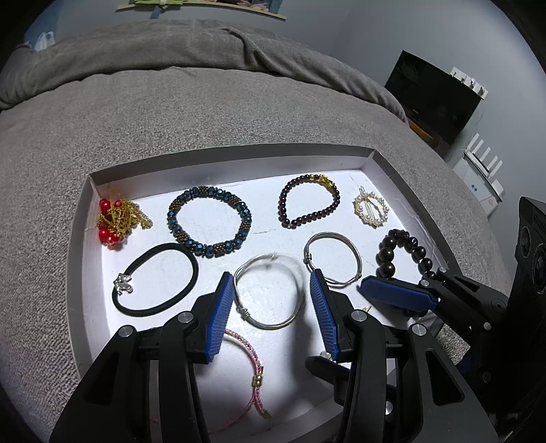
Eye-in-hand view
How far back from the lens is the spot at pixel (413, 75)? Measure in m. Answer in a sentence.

The distance between the lens and the spot at pixel (413, 75) is 0.974 meters.

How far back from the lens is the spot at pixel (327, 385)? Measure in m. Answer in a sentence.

The distance between the lens and the spot at pixel (327, 385) is 0.097 meters.

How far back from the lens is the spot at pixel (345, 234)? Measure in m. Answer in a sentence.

The distance between the lens and the spot at pixel (345, 234) is 0.175 meters.

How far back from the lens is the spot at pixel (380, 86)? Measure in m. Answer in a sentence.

The distance between the lens and the spot at pixel (380, 86) is 0.647 meters.

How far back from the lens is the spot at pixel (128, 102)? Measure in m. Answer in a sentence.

The distance between the lens and the spot at pixel (128, 102) is 0.230 meters.

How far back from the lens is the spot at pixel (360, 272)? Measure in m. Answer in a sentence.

The distance between the lens and the spot at pixel (360, 272) is 0.152 meters.

